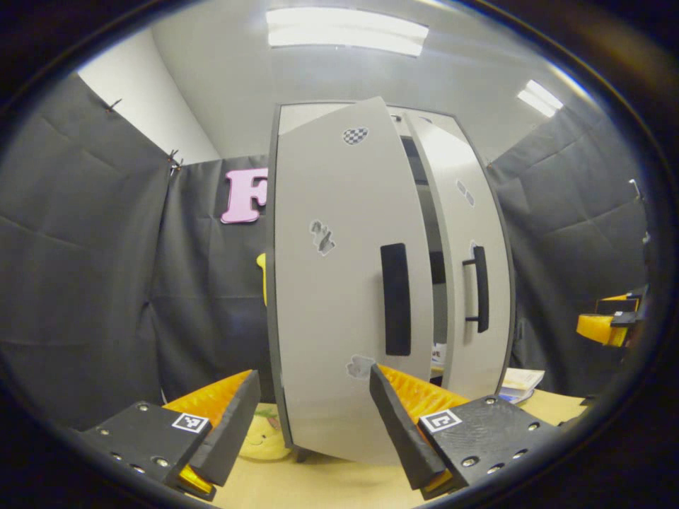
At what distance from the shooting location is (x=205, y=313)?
85.3 centimetres

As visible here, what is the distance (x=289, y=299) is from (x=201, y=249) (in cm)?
80.2

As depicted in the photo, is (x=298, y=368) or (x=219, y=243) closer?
(x=298, y=368)

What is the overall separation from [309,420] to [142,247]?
104.4cm

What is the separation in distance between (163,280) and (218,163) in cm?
81.4

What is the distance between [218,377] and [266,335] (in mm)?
350

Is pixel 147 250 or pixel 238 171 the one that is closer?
pixel 147 250

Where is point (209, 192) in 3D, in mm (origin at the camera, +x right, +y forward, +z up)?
(-697, 1036, 387)

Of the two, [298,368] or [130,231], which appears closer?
[298,368]

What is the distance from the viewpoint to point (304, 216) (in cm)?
40.3

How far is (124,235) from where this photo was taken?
633mm

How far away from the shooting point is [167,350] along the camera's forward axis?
72.8 cm

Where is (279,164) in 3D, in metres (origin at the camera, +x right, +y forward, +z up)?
(-0.130, 0.456, 0.230)

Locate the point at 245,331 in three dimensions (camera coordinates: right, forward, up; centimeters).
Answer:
(-40.4, 87.8, -38.5)

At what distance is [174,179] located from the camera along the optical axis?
0.995 m

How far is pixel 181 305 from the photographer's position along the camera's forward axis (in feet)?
2.699

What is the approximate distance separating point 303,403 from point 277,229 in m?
0.392

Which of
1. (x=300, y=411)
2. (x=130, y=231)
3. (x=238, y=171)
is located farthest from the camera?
(x=238, y=171)

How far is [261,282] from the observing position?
37.72 inches

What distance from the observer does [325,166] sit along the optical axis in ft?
1.312

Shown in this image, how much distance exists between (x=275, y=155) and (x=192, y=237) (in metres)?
0.767

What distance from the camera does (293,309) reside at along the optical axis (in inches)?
14.95

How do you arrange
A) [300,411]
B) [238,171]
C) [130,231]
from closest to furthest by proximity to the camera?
[300,411] < [130,231] < [238,171]
